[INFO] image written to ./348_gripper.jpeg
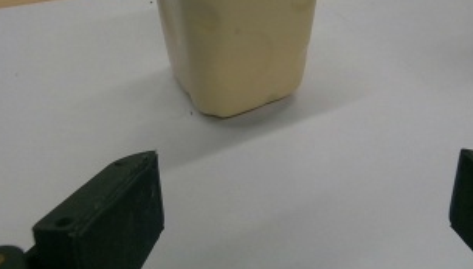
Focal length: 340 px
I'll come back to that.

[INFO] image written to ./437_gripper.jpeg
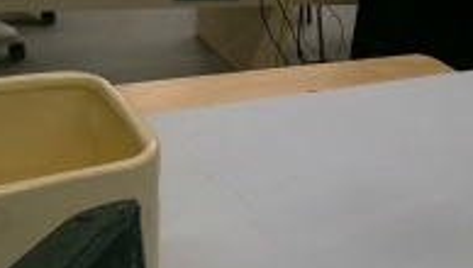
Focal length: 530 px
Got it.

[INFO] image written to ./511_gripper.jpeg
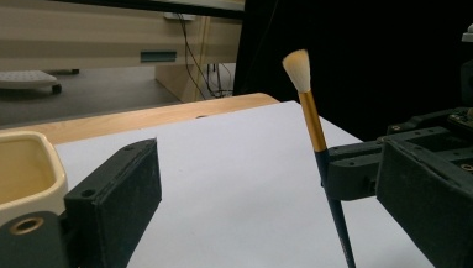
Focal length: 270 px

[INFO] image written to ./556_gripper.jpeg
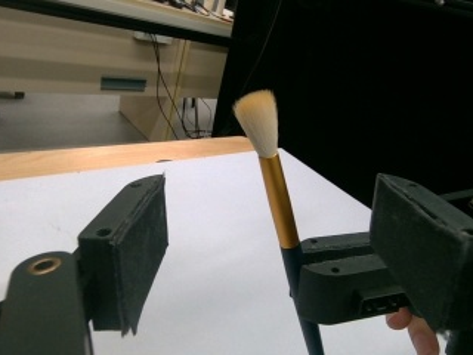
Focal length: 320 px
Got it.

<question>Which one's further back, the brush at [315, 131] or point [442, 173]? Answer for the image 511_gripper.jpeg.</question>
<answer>Checking the brush at [315, 131] against point [442, 173], the farther from the camera turns out to be the brush at [315, 131].</answer>
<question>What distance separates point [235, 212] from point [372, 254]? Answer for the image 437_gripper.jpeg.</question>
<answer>Between point [235, 212] and point [372, 254], the distance is 3.7 inches.</answer>
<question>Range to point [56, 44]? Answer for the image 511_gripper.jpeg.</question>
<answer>Measured from the camera, point [56, 44] is 46.5 inches away.</answer>
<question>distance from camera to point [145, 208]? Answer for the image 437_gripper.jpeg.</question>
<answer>The estimated depth of point [145, 208] from the camera is 8.5 inches.</answer>
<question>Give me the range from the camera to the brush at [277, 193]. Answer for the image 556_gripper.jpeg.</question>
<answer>The camera is separated from the brush at [277, 193] by 4.1 inches.</answer>
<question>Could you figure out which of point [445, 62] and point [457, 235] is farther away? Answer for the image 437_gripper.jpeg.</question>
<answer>In terms of distance to the camera, between point [445, 62] and point [457, 235] the larger belongs to point [445, 62].</answer>
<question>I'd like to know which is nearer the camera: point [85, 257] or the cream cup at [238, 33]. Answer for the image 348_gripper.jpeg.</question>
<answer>Of the two, point [85, 257] and the cream cup at [238, 33], the one nearest the camera is point [85, 257].</answer>
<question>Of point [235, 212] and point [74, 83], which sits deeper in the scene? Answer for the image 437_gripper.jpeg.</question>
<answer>For point [235, 212] versus point [74, 83], the deeper object is point [235, 212].</answer>
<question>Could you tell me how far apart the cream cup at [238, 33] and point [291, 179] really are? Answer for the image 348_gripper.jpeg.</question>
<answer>Measured point to point, the cream cup at [238, 33] and point [291, 179] are 3.5 inches apart.</answer>
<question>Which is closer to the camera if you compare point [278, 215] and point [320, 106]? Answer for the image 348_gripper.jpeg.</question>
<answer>Checking point [278, 215] against point [320, 106], the one with less depth is point [278, 215].</answer>
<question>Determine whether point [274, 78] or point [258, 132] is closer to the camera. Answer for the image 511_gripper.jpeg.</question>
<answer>Of point [258, 132] and point [274, 78], the one nearer the lens is point [258, 132].</answer>
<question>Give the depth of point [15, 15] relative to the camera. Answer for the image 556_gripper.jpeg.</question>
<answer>Seen from the camera, point [15, 15] lies at a depth of 42.6 inches.</answer>
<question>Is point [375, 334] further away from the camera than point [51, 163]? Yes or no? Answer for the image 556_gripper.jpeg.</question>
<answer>no</answer>
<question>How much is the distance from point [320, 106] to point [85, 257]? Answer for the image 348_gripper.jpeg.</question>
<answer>The estimated distance from point [85, 257] to point [320, 106] is 8.0 inches.</answer>
